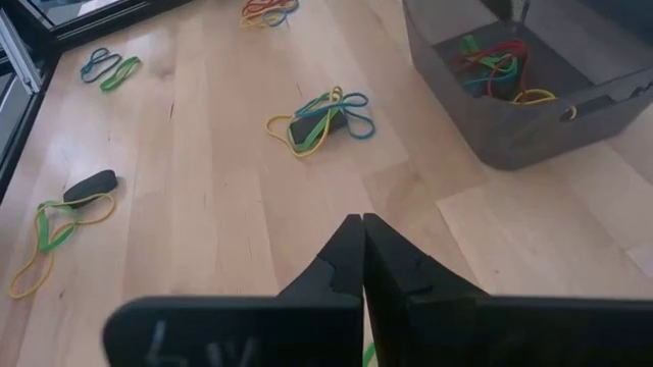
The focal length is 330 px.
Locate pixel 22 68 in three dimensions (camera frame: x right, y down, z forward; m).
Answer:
(-0.488, -0.185, 0.532)

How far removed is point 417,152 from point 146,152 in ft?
1.014

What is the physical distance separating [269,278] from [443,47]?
29.6 cm

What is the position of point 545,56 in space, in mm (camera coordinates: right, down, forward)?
(211, -121, 315)

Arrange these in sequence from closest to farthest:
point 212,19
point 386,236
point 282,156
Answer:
point 386,236 < point 282,156 < point 212,19

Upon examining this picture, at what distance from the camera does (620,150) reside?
0.253 metres

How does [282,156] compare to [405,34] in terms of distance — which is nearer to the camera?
[282,156]

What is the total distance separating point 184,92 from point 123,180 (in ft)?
0.465

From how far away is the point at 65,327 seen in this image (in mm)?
287

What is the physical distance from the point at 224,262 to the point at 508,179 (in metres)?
0.243

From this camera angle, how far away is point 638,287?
0.668 feet

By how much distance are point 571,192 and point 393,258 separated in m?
0.240

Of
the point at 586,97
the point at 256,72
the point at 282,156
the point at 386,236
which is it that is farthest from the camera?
the point at 256,72

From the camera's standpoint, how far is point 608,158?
25.1 centimetres

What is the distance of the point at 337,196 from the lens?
293 millimetres

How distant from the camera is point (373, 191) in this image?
0.287 meters

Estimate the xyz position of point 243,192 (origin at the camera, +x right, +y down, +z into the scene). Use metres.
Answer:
(-0.079, 0.009, 0.322)

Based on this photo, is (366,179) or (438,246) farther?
(366,179)

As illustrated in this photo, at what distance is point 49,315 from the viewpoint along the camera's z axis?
29.8cm

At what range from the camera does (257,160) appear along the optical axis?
0.340 m

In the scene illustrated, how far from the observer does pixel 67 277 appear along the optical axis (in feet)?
1.038

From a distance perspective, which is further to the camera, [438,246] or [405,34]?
[405,34]

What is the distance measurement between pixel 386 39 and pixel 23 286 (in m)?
0.467
